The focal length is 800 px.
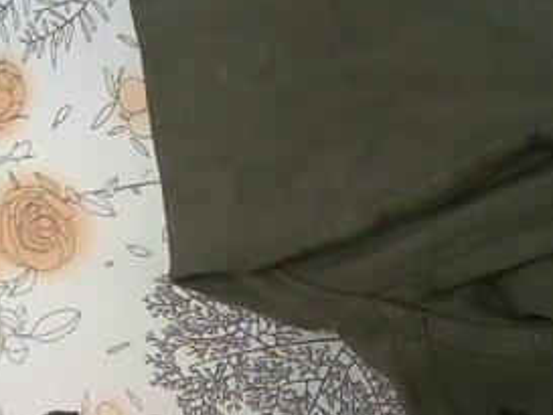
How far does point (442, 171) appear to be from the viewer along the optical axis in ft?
0.57

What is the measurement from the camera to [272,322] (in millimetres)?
220

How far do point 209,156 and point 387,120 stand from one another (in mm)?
44

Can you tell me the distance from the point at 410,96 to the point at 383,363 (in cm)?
6.2

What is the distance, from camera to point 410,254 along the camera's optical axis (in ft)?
0.58

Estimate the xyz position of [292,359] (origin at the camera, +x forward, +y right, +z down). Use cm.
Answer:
(22.0, 0.5, 4.2)

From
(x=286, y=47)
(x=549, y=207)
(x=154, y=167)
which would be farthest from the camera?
(x=154, y=167)

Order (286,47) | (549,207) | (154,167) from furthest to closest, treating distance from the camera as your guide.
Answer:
(154,167), (286,47), (549,207)

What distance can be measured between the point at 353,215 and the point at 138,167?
0.07m

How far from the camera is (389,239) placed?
0.18 m

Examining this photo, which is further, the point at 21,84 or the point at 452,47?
the point at 21,84

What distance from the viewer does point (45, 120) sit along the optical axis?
0.768ft

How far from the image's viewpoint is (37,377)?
0.825 feet

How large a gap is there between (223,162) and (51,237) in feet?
0.24

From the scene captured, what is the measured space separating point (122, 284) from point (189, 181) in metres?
0.05

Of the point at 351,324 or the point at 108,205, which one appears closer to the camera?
the point at 351,324

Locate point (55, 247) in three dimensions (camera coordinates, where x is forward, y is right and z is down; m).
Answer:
(0.240, -0.066, 0.012)

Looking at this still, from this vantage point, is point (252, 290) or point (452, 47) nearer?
point (452, 47)

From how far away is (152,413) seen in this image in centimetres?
23.9

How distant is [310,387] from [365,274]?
52 mm

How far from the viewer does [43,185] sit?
238mm

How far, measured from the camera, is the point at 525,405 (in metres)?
0.18

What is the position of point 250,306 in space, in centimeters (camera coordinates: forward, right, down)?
(20.1, -0.7, 2.5)
